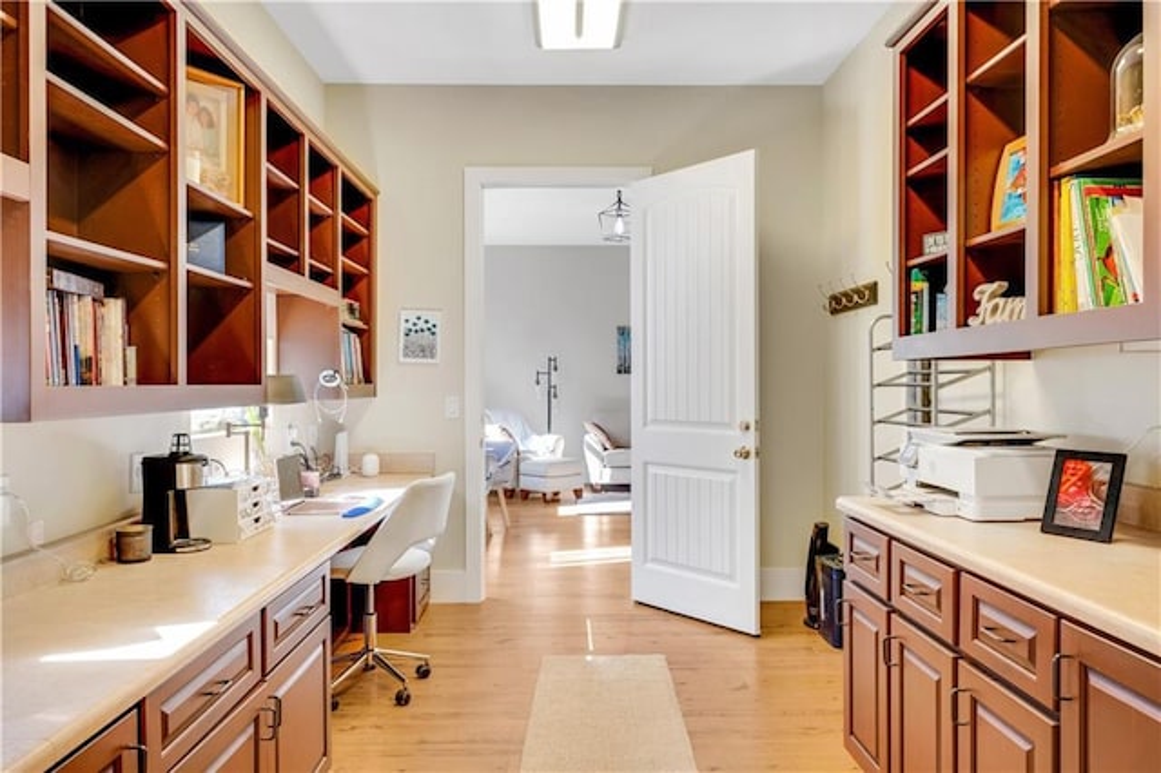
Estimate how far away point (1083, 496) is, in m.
1.73
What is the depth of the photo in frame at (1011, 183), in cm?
199.5
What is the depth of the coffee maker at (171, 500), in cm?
202.1
